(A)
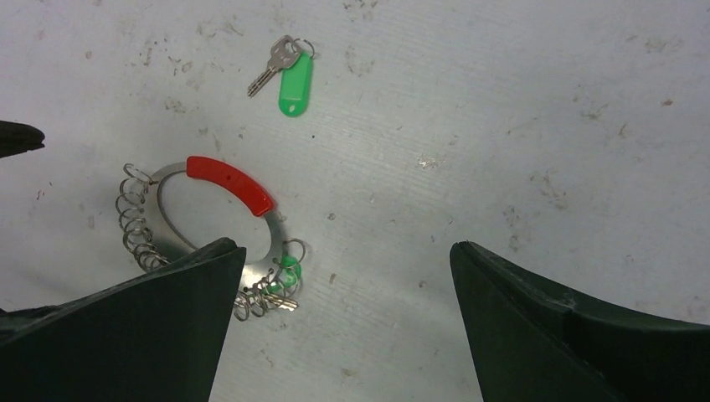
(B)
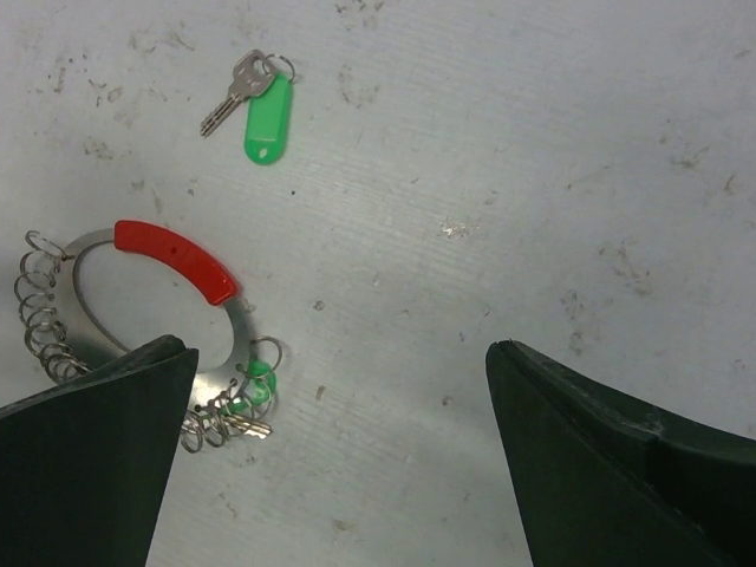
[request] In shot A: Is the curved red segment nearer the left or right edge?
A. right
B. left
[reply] B. left
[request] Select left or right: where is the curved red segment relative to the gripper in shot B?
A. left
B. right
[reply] A. left
